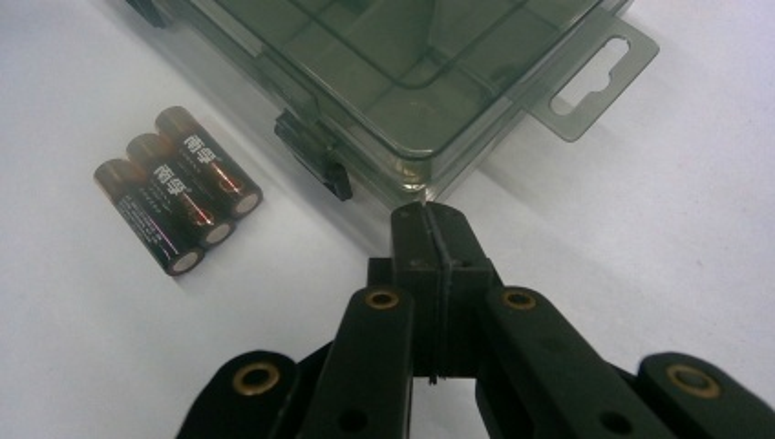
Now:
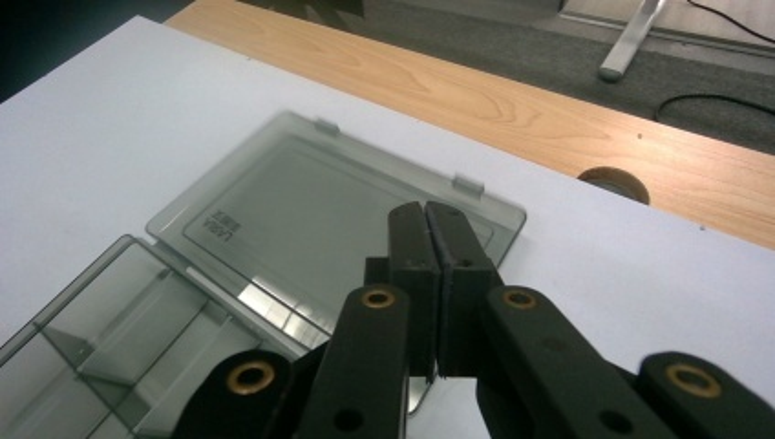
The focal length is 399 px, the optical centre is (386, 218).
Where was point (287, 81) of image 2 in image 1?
out of view
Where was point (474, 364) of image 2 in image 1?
on the gripper
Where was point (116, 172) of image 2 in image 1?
out of view
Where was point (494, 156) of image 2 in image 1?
out of view
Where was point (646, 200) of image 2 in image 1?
out of view
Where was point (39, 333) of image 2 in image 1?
out of view
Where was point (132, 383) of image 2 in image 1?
out of view
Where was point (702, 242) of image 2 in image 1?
out of view
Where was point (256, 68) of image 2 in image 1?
out of view
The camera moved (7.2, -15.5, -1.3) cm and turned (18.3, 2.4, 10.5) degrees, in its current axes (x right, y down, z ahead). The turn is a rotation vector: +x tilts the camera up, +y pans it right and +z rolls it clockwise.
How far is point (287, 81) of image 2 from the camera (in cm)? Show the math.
Same point in image 1: out of view, so can't triangulate
Estimated depth ≈ 37.0 cm
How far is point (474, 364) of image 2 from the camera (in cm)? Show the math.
Same point in image 1: it moves with the camera, so can't triangulate
Estimated depth ≈ 8.1 cm
